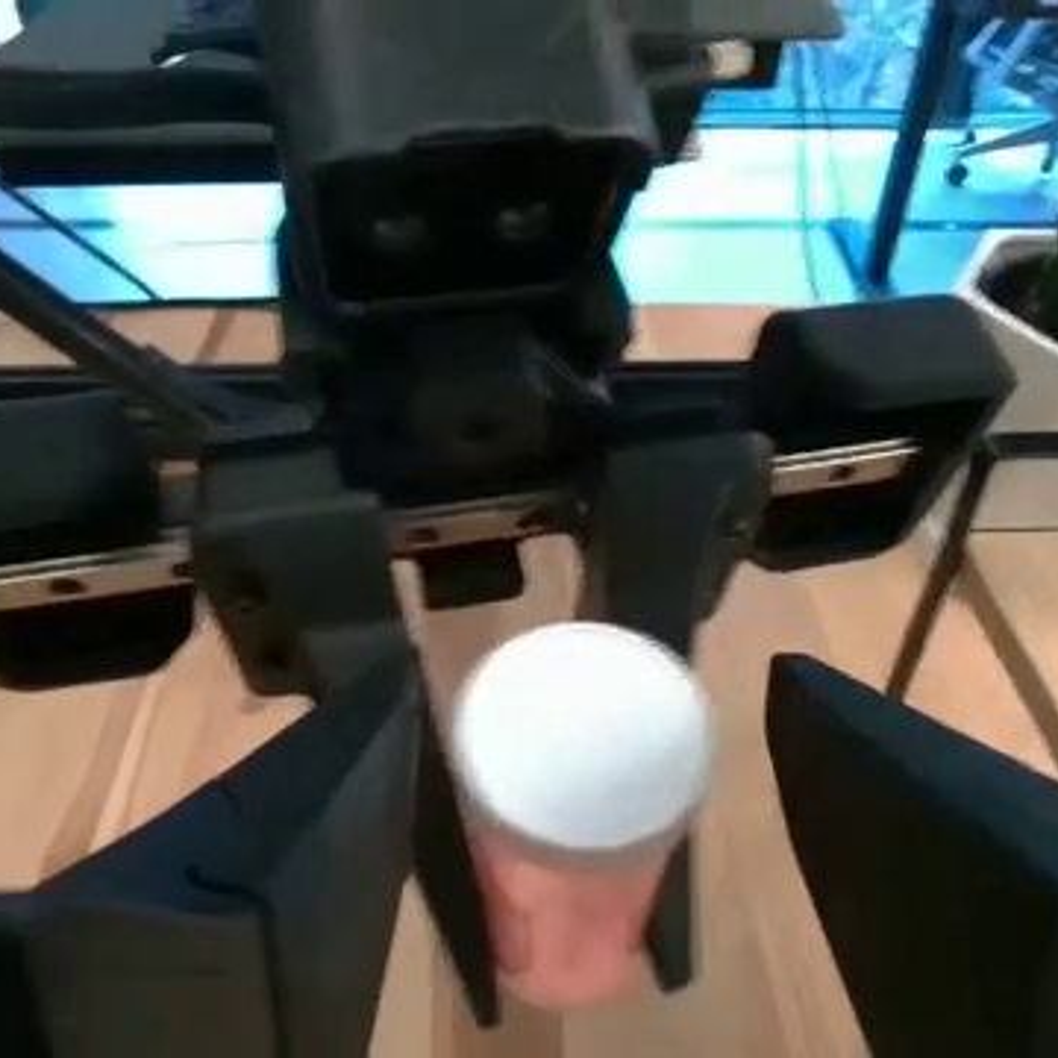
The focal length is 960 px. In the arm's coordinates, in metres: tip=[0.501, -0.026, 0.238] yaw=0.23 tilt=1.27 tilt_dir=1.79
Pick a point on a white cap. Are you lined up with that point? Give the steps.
White cap: at (574, 736)
Where the gripper would land if lowered straight down: (612, 691)
Offset right in the picture ≈ -0.005 m
Offset up in the picture ≈ -0.011 m
Picture right, in the arm's axes = (cos(yaw), sin(yaw)) = (cos(0.23), sin(0.23)) = (0.974, 0.228)
Picture up, in the arm's axes = (-sin(yaw), cos(yaw)) = (-0.228, 0.974)
Move = offset right × picture right + offset up × picture up = -0.005 × (0.974, 0.228) + (-0.011) × (-0.228, 0.974) = (-0.002, -0.012) m
Goal = tip + move = (0.501, -0.026) + (-0.002, -0.012) = (0.499, -0.038) m
Length of the move = √((-0.002)² + (-0.012)²) = 0.012 m
Lined up (within 0.02 m)? 0.012 < 0.02, so yes
